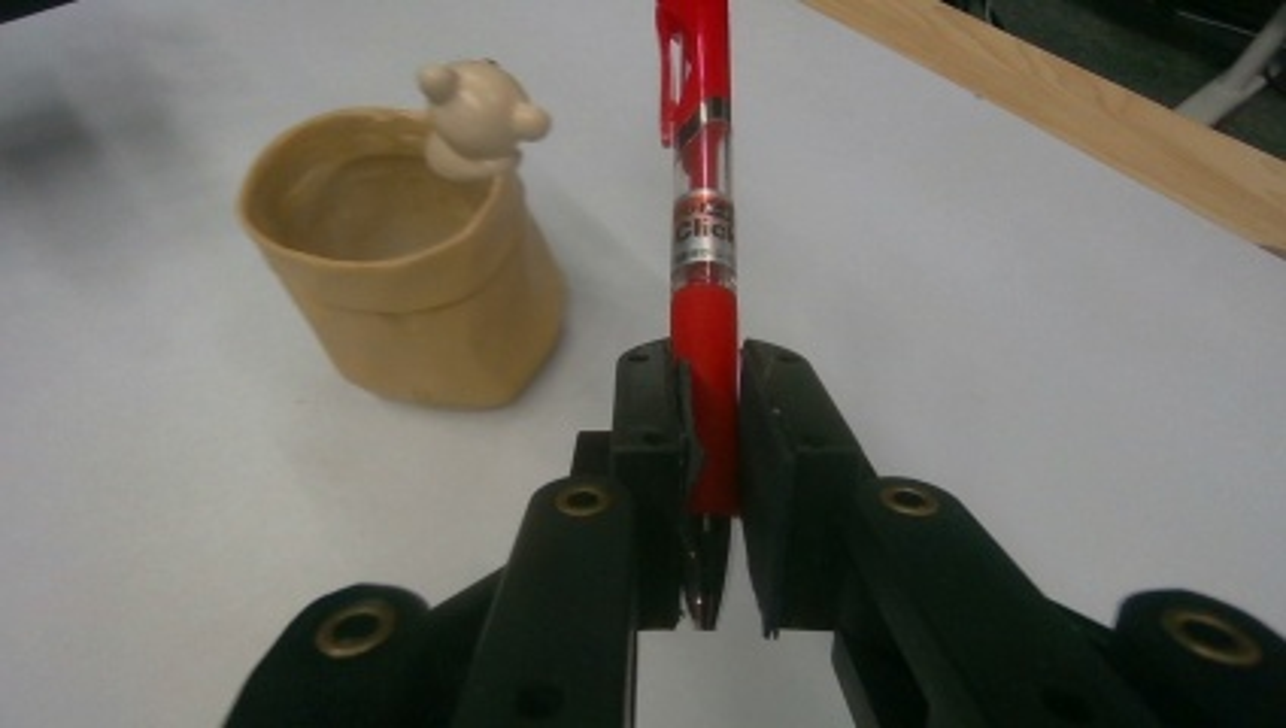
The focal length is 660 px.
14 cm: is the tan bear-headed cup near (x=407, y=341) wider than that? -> No.
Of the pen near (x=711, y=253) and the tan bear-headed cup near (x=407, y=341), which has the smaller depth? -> The pen.
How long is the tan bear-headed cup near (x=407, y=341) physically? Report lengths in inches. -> Somewhere around 4.1 in.
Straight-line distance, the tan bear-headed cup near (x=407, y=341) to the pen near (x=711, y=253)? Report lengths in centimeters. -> Around 12.4 cm, point to point.
